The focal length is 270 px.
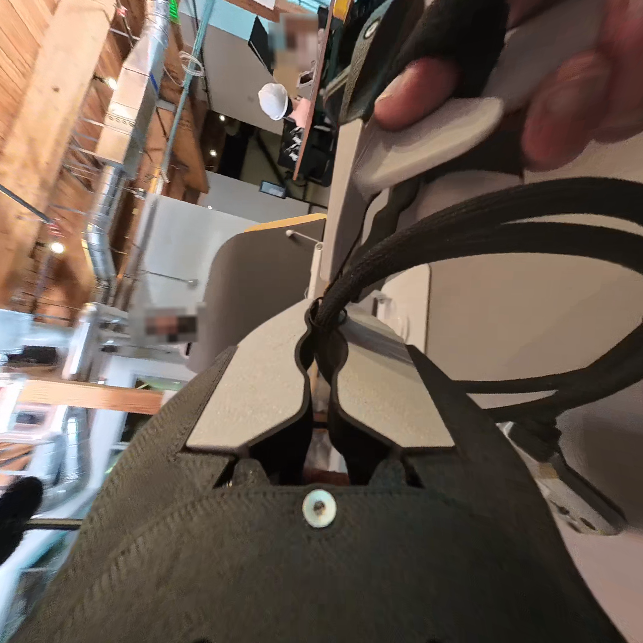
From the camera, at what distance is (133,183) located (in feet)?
12.724

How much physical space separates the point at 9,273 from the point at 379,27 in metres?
3.588

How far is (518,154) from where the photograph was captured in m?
0.111

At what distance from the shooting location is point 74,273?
3.494 meters

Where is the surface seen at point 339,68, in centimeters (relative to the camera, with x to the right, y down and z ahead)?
(17.0, -239.1, 255.3)

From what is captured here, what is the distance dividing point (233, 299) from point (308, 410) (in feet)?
1.546

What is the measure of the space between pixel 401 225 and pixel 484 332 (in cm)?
23.3

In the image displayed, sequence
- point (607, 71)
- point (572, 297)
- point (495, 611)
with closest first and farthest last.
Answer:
point (495, 611)
point (607, 71)
point (572, 297)

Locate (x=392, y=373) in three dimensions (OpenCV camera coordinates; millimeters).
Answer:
(22, 16, 82)

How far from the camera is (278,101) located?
1961mm

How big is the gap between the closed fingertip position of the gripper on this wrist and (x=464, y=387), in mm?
164

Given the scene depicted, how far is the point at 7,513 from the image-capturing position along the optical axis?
128.2cm

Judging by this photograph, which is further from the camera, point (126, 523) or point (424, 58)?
point (424, 58)

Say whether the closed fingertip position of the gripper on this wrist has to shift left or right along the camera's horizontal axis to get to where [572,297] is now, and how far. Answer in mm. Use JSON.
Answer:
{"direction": "right", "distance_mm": 208}

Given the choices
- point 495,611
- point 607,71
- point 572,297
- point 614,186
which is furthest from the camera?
point 572,297

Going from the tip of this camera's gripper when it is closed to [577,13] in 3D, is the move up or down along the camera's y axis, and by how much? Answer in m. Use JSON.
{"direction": "up", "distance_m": 0.089}

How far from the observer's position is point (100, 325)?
9.780ft

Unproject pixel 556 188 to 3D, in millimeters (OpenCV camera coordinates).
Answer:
(55, -31, 63)

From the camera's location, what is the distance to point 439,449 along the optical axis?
63 mm

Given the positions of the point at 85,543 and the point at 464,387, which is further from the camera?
the point at 464,387

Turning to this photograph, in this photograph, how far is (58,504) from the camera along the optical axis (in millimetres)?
2638

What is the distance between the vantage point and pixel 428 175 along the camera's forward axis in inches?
5.13

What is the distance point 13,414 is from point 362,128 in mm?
3153

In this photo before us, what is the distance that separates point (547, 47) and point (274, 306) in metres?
0.391

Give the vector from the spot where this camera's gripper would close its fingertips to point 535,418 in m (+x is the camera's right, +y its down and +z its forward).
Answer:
(0.137, 0.073, 0.031)

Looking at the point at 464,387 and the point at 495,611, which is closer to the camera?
the point at 495,611

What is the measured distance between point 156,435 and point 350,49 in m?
3.603
